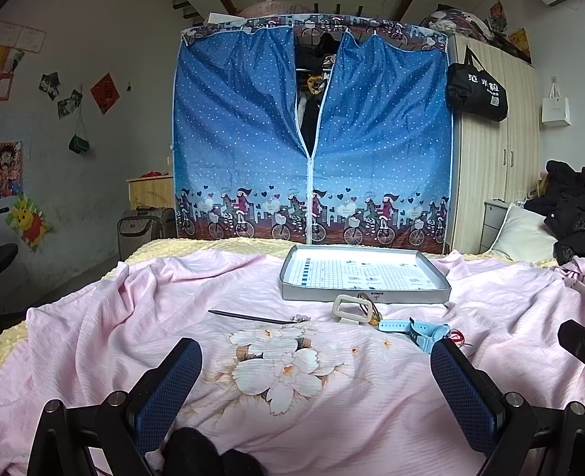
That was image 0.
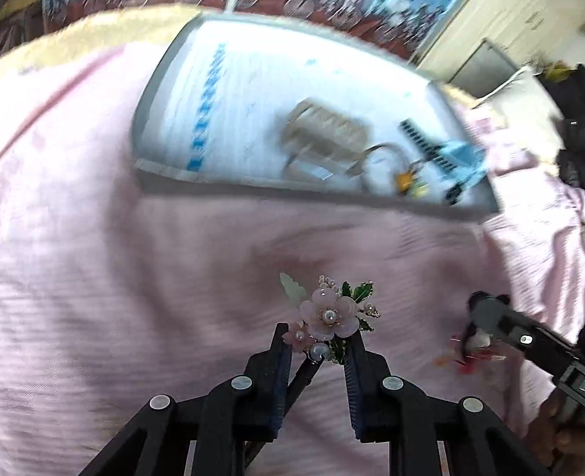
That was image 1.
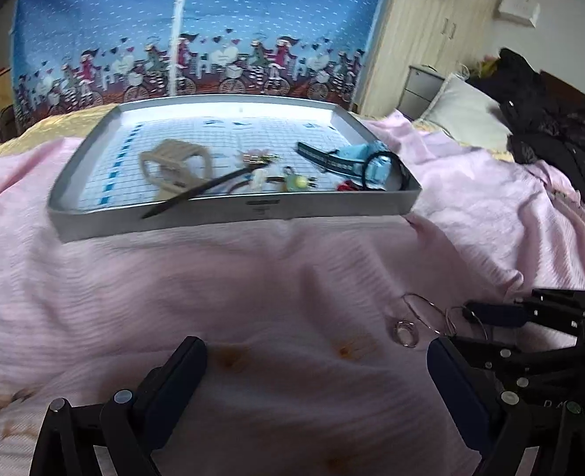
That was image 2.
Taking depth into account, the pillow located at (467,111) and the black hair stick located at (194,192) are 911 mm apart.
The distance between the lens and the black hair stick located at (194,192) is 177 mm.
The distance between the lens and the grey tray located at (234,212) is 202 mm.
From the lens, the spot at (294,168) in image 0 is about 1302 mm away.
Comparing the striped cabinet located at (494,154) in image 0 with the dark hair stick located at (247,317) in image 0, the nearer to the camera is the dark hair stick.
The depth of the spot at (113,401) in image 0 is 60 mm.
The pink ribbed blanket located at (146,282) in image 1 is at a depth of 133 mm.
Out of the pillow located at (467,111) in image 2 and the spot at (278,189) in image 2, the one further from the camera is the pillow located at (467,111) in image 2.
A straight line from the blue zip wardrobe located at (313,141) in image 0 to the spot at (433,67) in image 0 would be 816 mm long.
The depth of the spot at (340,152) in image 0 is 1272 mm.
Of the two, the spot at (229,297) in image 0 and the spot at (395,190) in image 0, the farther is the spot at (395,190) in image 0.
